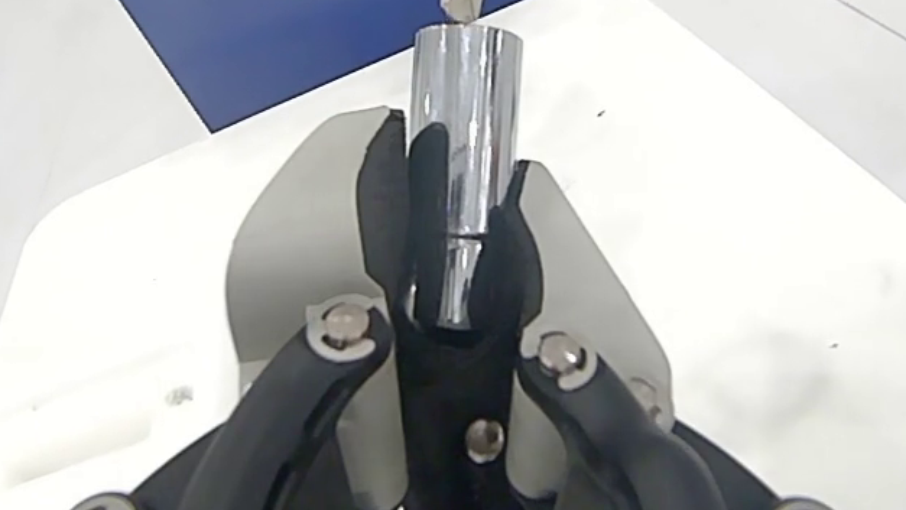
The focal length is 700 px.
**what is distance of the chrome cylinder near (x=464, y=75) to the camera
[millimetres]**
approx. 124 mm

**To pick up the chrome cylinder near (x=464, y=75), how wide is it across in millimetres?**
approx. 18 mm

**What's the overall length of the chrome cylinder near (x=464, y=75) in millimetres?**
approx. 54 mm

